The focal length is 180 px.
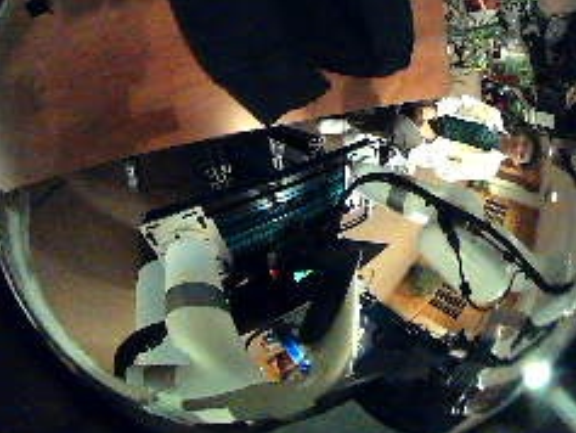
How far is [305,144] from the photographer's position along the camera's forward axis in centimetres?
43.7

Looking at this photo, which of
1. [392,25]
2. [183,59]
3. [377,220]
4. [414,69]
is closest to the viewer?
[183,59]

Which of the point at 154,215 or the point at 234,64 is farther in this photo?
the point at 154,215

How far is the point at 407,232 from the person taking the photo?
108.31 inches

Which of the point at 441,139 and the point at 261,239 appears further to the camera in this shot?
the point at 441,139

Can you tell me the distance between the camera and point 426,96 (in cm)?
39.6

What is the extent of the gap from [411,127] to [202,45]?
930 millimetres

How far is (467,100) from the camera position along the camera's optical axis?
0.635 meters

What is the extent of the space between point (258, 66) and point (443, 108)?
1117mm

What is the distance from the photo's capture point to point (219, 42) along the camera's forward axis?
15.6cm

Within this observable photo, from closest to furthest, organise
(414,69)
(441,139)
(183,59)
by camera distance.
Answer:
(183,59)
(414,69)
(441,139)

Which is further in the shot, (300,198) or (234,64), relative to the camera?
(300,198)

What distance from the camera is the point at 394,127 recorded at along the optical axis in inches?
27.89

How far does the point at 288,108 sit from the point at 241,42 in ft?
0.391

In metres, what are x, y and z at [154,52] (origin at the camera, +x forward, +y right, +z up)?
(0.136, -0.180, 0.175)

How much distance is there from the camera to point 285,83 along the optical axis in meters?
0.220

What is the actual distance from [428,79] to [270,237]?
673 millimetres

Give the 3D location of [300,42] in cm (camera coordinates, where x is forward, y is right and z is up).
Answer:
(18.9, 1.2, 25.2)

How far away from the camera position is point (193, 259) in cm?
30.6

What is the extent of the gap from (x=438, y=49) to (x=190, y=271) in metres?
0.927

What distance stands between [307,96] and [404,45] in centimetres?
34.3

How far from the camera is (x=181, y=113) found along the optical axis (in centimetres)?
19.7

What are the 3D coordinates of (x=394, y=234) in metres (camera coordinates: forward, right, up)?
(2.521, 1.506, -0.366)
